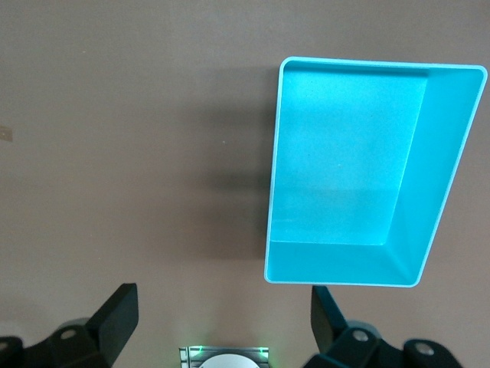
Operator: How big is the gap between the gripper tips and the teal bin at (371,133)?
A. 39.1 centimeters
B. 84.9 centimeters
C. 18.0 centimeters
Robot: A.
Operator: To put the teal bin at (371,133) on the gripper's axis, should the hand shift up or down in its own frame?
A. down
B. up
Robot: B.
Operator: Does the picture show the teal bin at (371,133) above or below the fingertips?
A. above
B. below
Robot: A.
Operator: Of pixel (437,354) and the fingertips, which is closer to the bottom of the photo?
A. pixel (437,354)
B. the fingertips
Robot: A.
